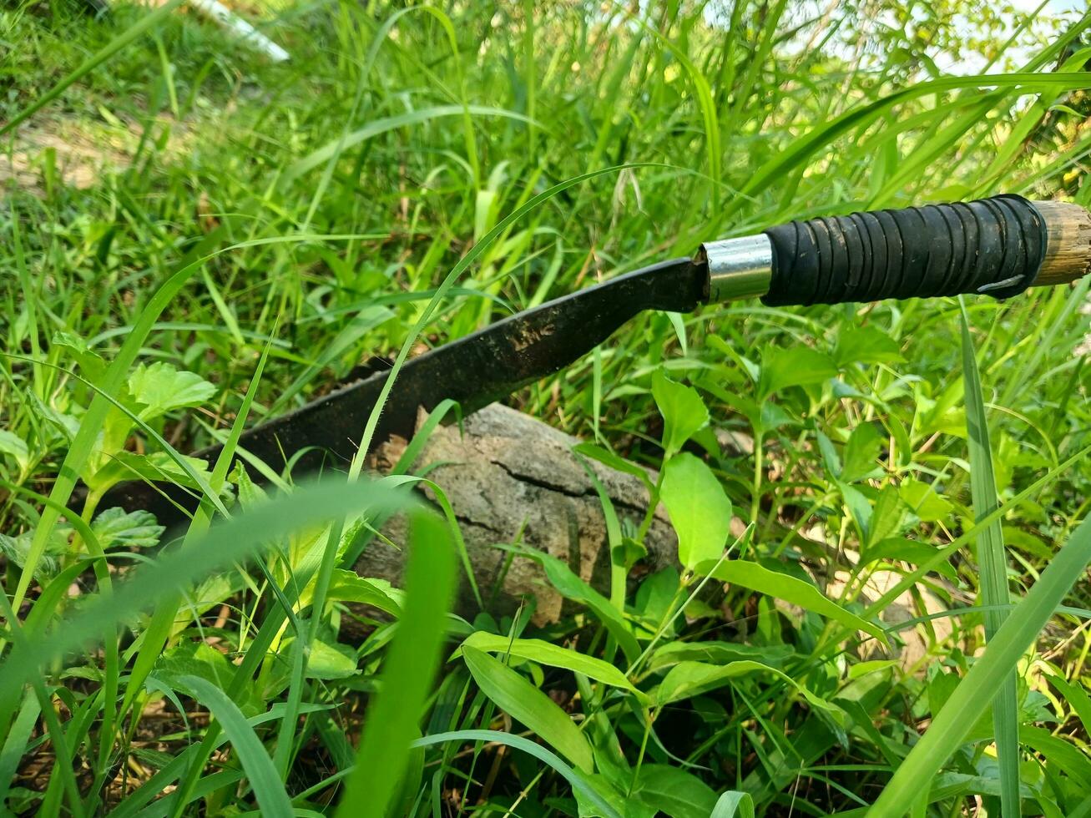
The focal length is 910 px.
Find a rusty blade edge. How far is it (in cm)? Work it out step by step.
Position in the image: (441, 381)
Opposite edges: (75, 503), (704, 272)
Size in the image = √((704 - 75)² + (503 - 272)²) = 670 px
Physical size ≈ 27.1 cm
Depth = focal length · physical size / size in the image = 910 · 27.1 / 670 = 36.8 cm
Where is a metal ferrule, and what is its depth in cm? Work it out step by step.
Position in the image: (738, 267)
Opposite edges: (708, 277), (771, 254)
Size in the image = √((771 - 708)² + (277 - 254)²) = 67 px
Physical size ≈ 2.6 cm
Depth = focal length · physical size / size in the image = 910 · 2.6 / 67 = 35.3 cm
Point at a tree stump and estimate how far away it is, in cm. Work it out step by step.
Position in the image: (522, 509)
Opposite edges: (376, 466), (676, 540)
Size in the image = √((676 - 376)² + (540 - 466)²) = 309 px
Physical size ≈ 13.1 cm
Depth = focal length · physical size / size in the image = 910 · 13.1 / 309 = 38.6 cm
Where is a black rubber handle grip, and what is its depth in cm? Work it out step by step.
Position in the image: (908, 252)
Opposite edges: (773, 267), (1045, 239)
Size in the image = √((1045 - 773)² + (267 - 239)²) = 273 px
Physical size ≈ 10.8 cm
Depth = focal length · physical size / size in the image = 910 · 10.8 / 273 = 36.0 cm
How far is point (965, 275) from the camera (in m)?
0.361
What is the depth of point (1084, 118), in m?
0.440
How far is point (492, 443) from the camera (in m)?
0.399
